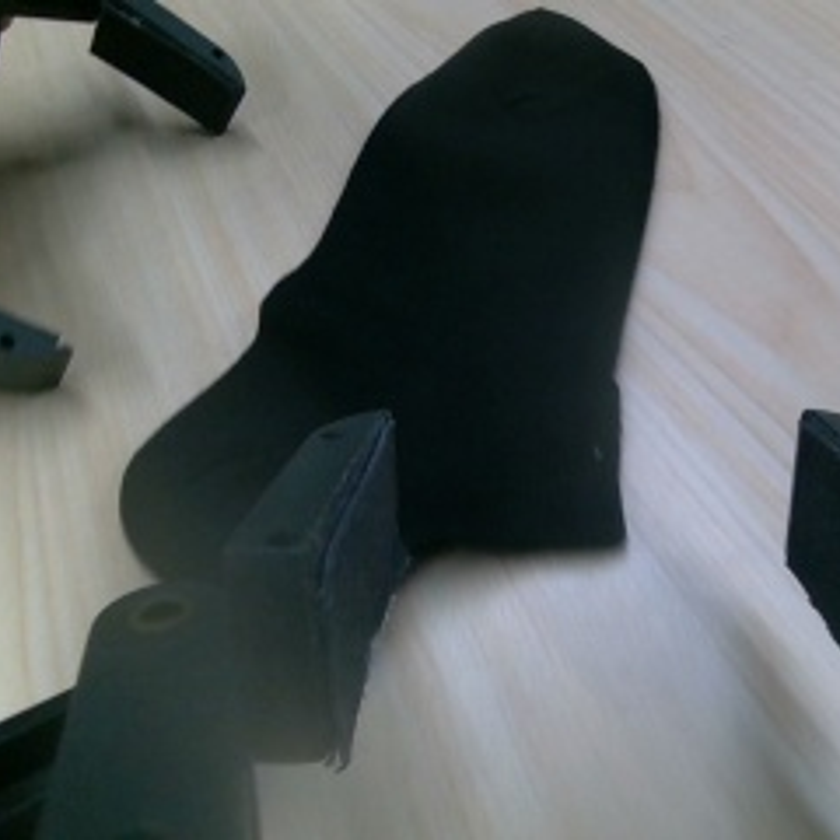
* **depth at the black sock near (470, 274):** 18 cm
